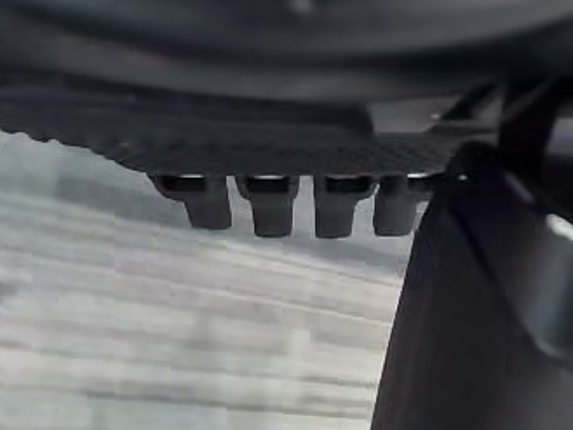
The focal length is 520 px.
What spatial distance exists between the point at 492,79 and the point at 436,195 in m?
0.019

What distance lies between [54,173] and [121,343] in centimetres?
20.1

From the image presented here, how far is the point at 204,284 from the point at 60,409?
0.206 metres

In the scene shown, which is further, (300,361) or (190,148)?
(300,361)

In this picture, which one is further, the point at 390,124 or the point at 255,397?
the point at 255,397

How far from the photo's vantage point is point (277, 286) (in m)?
0.651

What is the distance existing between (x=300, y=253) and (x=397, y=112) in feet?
1.985

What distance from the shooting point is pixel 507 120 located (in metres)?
0.061

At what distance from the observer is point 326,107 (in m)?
0.063

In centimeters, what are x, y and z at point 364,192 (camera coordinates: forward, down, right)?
(12.1, -0.5, 1.8)

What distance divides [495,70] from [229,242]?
588 millimetres

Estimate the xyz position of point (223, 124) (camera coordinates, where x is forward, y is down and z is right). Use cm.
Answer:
(6.9, -1.1, -0.8)

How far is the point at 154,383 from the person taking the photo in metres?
0.588

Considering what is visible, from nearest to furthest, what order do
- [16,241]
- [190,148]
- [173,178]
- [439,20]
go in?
[439,20] → [190,148] → [173,178] → [16,241]

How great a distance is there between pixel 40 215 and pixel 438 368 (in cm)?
58.4

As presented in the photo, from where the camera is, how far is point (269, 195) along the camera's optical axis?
0.126 meters

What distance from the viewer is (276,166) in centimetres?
9.1

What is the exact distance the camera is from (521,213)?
0.174 feet

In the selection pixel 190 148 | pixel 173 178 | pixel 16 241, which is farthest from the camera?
pixel 16 241

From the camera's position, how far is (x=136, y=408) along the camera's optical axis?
22.77 inches

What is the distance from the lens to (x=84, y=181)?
0.589 m

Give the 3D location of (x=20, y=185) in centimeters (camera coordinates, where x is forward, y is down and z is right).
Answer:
(56.8, -2.9, -28.3)
